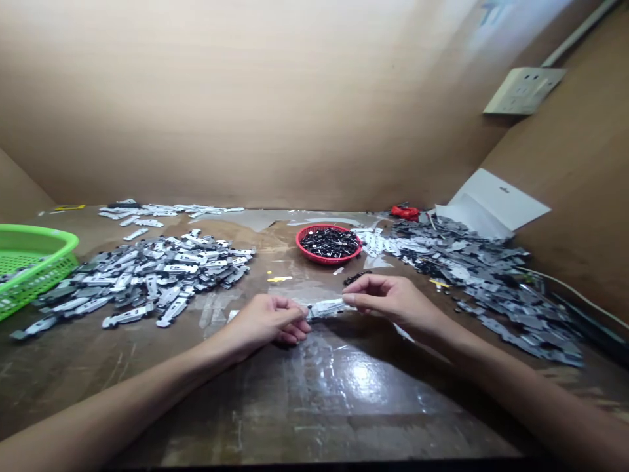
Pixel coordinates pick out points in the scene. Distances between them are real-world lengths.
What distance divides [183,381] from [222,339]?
53 mm

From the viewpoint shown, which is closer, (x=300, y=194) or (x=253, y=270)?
(x=253, y=270)

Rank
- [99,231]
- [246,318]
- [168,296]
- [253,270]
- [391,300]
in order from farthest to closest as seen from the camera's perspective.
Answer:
[99,231] > [253,270] > [168,296] > [391,300] > [246,318]

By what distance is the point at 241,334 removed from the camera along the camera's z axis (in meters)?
0.218

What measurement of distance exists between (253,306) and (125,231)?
1.488ft

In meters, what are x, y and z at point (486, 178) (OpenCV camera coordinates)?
(0.430, -0.194, 0.579)

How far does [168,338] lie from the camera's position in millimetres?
268

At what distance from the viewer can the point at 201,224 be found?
51.8 cm

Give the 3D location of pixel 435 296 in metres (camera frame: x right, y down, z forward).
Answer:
(0.218, 0.148, 0.413)

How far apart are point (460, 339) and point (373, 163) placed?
0.503 meters

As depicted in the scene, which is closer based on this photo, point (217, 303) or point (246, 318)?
point (246, 318)

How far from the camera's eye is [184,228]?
0.497 m

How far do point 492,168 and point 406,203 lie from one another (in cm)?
21.0

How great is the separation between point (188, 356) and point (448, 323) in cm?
28.1

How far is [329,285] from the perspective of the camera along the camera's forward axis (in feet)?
1.299

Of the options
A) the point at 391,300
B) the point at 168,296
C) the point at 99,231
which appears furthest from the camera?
the point at 99,231

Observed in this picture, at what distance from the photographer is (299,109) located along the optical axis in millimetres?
420

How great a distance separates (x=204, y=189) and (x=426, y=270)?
615 millimetres

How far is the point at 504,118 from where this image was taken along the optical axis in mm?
511

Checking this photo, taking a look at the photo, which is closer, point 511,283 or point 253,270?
point 253,270

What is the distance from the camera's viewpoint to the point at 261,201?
60.6 centimetres

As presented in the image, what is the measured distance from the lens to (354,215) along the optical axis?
66.4 cm

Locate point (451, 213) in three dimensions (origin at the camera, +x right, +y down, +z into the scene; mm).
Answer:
(392, -88, 655)
